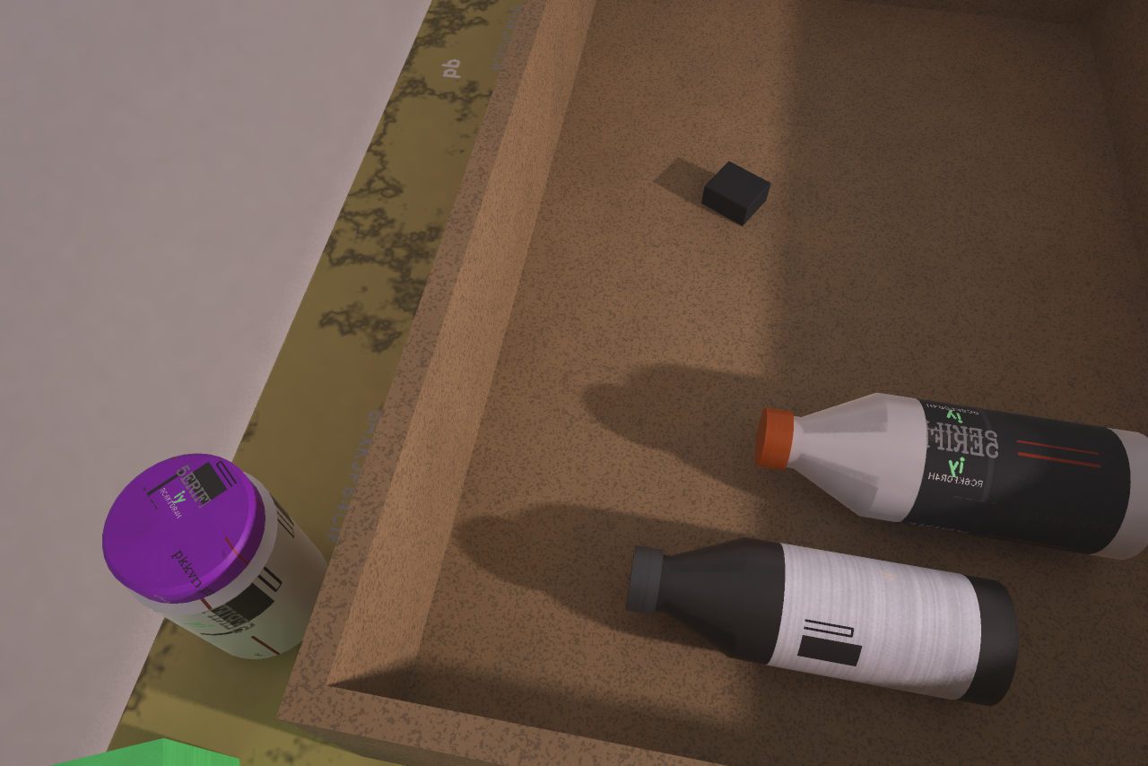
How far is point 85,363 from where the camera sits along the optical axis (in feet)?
4.102

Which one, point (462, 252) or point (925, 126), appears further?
point (925, 126)

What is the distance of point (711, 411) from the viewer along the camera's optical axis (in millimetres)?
445

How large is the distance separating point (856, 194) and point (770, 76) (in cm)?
12.3

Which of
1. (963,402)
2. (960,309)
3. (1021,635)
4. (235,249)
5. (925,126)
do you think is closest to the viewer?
(1021,635)

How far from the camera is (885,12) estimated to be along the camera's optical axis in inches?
24.50

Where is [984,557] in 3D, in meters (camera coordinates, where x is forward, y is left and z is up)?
(0.403, -0.206, -0.088)

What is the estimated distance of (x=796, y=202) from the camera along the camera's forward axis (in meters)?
0.523

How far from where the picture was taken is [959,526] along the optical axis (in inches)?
14.85

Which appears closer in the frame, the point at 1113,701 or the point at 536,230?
the point at 1113,701

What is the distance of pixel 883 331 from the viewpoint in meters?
0.472

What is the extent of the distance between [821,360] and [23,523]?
1142 mm

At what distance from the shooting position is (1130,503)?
0.357 metres

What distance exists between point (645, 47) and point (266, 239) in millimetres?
968

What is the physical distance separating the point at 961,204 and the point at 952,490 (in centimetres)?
24.1

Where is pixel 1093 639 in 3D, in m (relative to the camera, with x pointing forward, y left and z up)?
(0.382, -0.248, -0.122)

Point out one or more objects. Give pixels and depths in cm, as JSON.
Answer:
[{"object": "jar", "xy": [214, 555], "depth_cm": 29.7}, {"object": "block", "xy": [735, 193], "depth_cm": 50.5}]

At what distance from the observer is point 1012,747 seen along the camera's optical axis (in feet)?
1.176
